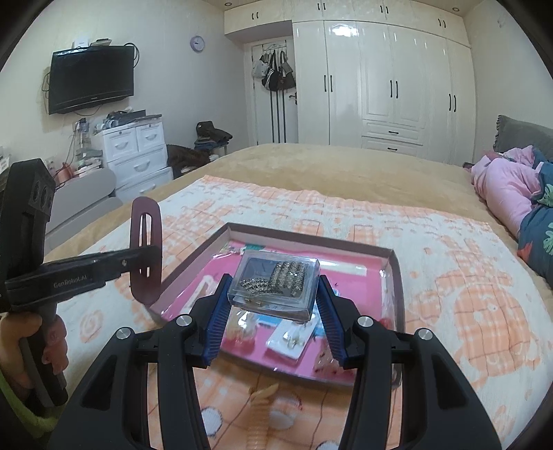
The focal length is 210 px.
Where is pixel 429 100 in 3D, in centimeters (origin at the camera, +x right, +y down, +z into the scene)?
(181.9, -149.3, 165.0)

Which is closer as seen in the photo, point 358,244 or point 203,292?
point 203,292

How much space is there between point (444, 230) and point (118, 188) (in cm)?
167.6

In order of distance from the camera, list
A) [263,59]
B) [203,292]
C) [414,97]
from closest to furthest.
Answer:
1. [203,292]
2. [414,97]
3. [263,59]

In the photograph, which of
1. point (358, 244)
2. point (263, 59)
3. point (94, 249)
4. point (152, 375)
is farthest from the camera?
point (263, 59)

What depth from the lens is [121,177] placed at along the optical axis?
1.146m

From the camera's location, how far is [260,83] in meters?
2.795

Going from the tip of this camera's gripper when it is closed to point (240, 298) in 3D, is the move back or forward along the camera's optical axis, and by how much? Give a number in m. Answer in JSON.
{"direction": "back", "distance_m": 0.028}

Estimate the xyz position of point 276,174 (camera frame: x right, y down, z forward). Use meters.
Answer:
(0.008, -0.202, 0.800)

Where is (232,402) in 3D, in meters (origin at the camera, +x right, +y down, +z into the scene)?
(-0.042, 0.172, 0.154)

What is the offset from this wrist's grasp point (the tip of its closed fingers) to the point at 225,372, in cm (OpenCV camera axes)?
(-5.3, 11.9, 5.6)

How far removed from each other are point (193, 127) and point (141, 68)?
3.248ft

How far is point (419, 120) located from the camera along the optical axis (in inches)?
72.09

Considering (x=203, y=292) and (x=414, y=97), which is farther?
(x=414, y=97)

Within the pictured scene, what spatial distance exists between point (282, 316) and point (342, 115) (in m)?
2.644

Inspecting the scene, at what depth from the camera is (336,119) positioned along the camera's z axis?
2.249m

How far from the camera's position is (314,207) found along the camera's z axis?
51.5 centimetres

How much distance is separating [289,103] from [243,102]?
77.1 cm

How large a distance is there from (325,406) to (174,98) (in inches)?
97.09

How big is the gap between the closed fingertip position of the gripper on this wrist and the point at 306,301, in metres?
0.039

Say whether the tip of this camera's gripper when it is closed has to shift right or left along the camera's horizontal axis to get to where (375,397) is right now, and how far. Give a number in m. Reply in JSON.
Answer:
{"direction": "right", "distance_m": 0.027}

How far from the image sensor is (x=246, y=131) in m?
3.240

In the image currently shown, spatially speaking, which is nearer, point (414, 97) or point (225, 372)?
point (225, 372)

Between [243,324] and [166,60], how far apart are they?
2.443 m

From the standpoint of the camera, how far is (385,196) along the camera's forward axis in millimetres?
604

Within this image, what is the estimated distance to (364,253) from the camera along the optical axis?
1.062 ft

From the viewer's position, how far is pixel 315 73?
203.7 cm
